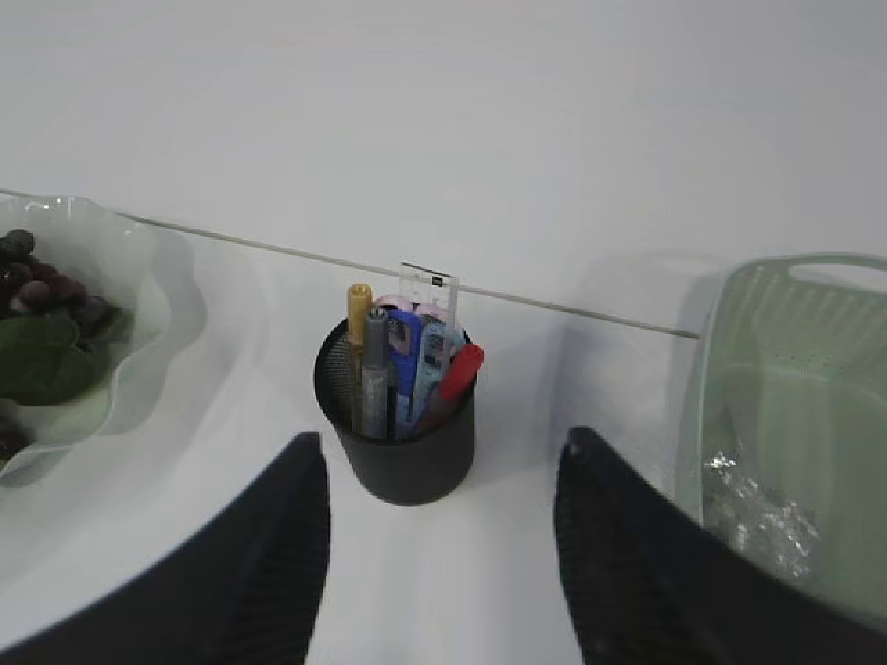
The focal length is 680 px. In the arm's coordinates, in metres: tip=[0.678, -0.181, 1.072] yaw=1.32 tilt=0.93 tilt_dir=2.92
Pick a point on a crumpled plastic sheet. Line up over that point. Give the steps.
Crumpled plastic sheet: at (756, 503)
Where the gripper would land: (455, 605)
Offset right in the picture ≈ 0.157 m
Offset up in the picture ≈ 0.041 m
Picture right, in the arm's axes = (cos(yaw), sin(yaw)) = (cos(1.32), sin(1.32)) = (0.248, 0.969)
Picture up, in the arm's axes = (-sin(yaw), cos(yaw)) = (-0.969, 0.248)
Move = offset right × picture right + offset up × picture up = 0.157 × (0.248, 0.969) + 0.041 × (-0.969, 0.248) = (-0.001, 0.162) m
Target = tip + move = (0.678, -0.181) + (-0.001, 0.162) = (0.677, -0.019) m
Distance to move = √((-0.001)² + 0.162²) = 0.162 m
Lined up before moving (within 0.02 m)? 0.162 ≥ 0.02, so no
